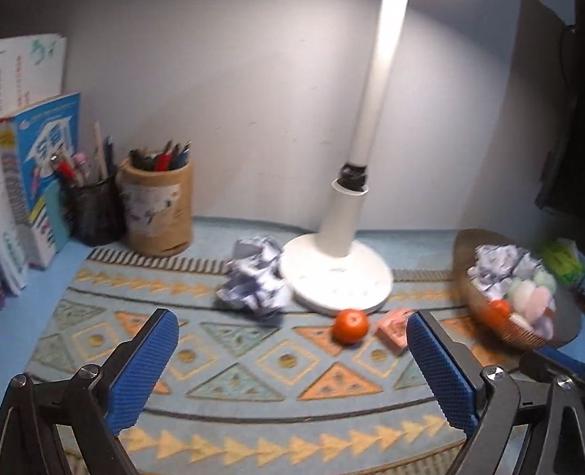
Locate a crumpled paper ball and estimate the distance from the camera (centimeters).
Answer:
(253, 283), 29.9 centimeters

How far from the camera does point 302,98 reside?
1.178 feet

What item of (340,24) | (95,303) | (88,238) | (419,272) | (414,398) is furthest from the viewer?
(419,272)

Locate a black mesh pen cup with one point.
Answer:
(97,213)

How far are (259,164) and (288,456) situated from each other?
0.36 meters

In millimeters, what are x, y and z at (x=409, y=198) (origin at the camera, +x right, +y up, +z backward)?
(201, 67, -462)

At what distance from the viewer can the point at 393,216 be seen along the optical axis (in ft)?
1.57

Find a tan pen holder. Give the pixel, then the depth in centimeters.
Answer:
(157, 213), 32.6 centimeters

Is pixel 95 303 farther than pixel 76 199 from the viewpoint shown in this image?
No

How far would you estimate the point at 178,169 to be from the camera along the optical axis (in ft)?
1.08

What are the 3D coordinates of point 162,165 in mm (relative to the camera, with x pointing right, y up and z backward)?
(-155, 85, -312)

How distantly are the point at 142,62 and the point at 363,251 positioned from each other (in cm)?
42.7

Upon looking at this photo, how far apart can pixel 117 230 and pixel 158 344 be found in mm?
357

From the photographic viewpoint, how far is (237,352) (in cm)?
27.1

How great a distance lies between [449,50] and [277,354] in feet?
1.58

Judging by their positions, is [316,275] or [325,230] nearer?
[316,275]

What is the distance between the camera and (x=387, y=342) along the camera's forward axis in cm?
30.1

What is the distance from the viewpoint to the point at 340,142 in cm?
39.9

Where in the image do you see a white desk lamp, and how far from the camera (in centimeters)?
(342,245), 39.9 centimeters

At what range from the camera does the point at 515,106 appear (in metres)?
0.37

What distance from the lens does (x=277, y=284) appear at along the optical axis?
298mm
